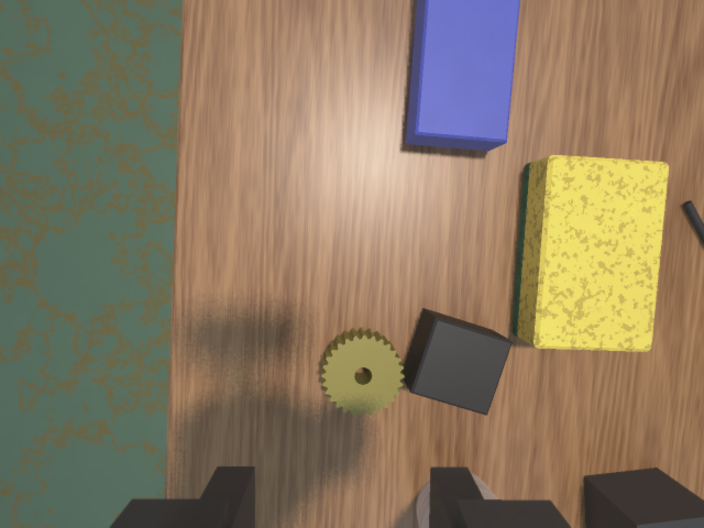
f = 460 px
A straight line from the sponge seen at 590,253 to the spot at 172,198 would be 1033 mm long.
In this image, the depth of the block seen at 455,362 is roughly 234 mm.
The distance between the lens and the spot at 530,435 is 273 mm.
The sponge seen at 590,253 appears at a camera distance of 236 mm.
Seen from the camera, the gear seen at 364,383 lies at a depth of 245 mm.
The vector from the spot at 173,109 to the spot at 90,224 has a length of 337 mm.
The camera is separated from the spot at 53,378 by 1106 mm.
